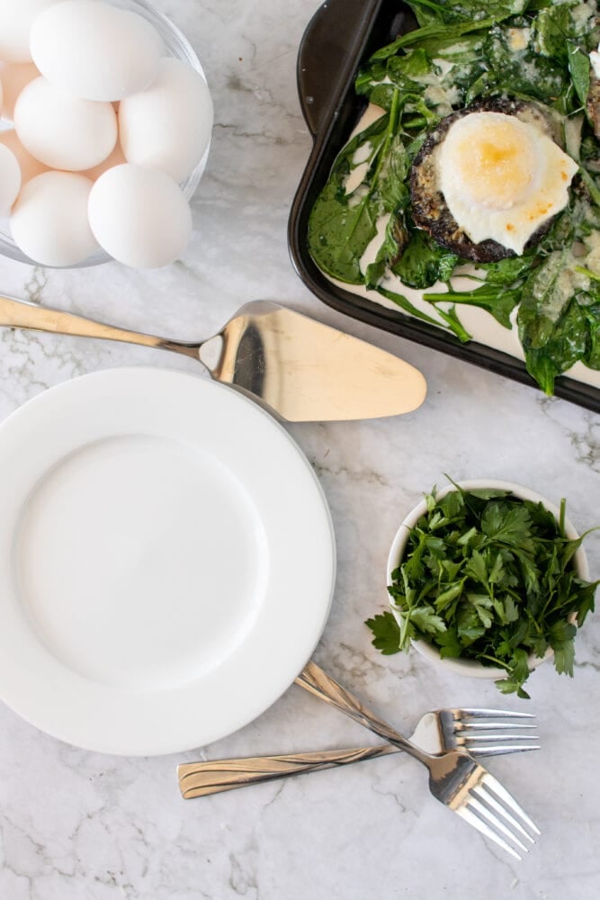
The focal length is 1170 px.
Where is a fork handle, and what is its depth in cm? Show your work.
Position in the image: (265, 769)
Endpoints: (179, 781), (397, 749)
Size in pixels = sqrt((397 - 179)^2 + (781 - 749)^2) = 220 px
True size ≈ 12.0 cm
Distance from the camera = focal length * true size / size in pixels = 1170 * 12.0 / 220 = 63.8 cm
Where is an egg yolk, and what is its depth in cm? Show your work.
Position in the image: (495, 163)
Endpoints: (488, 121), (502, 209)
Size in pixels = sqrt((502 - 488)^2 + (209 - 121)^2) = 89 px
True size ≈ 4.3 cm
Distance from the camera = focal length * true size / size in pixels = 1170 * 4.3 / 89 = 56.5 cm
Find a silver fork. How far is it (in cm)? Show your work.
Position in the image: (425, 737)
Endpoints: (180, 783), (533, 726)
Size in pixels = sqrt((533 - 180)^2 + (783 - 726)^2) = 358 px
True size ≈ 19.1 cm
Distance from the camera = focal length * true size / size in pixels = 1170 * 19.1 / 358 = 62.4 cm
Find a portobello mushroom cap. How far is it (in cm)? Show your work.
Position in the image: (435, 200)
Endpoints: (439, 243), (505, 99)
Size in pixels = sqrt((505 - 439)^2 + (243 - 99)^2) = 158 px
True size ≈ 7.9 cm
Distance from the camera = focal length * true size / size in pixels = 1170 * 7.9 / 158 = 58.5 cm
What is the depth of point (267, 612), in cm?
61.9
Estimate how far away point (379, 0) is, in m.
0.566
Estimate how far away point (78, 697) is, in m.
0.622
